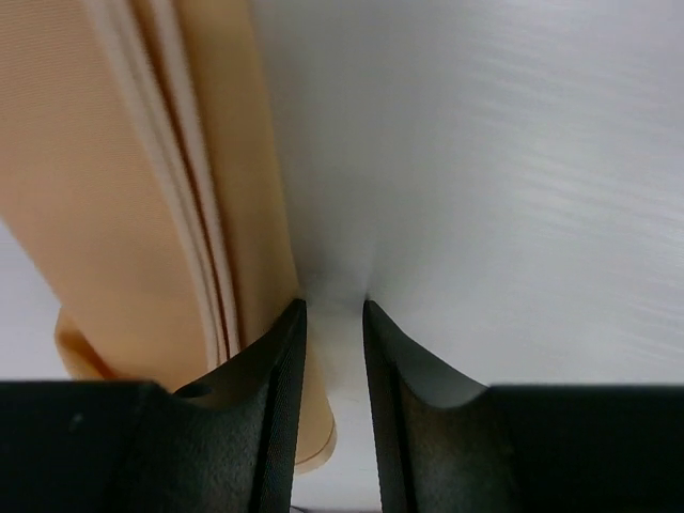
Depth of the spot at (x=277, y=259) from the viewer in cm?
=> 12.9 centimeters or so.
How far away does the spot at (x=490, y=291) sit from the point where this was shot in cm?
=> Around 13.4 centimeters.
Who is nearer to the camera, the spot at (x=482, y=354) or the spot at (x=47, y=202)?
=> The spot at (x=47, y=202), it seems.
What is the true 3D distance from the spot at (x=482, y=354) to the spot at (x=424, y=118) in cm?
=> Estimated: 9.2 centimeters.
Let me know whether the spot at (x=283, y=438) is farther from the camera than 20 centimeters. True or false?
=> False
